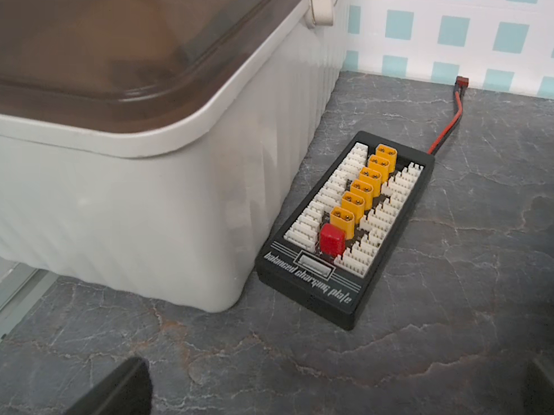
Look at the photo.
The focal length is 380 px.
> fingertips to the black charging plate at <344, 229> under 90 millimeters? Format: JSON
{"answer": false}
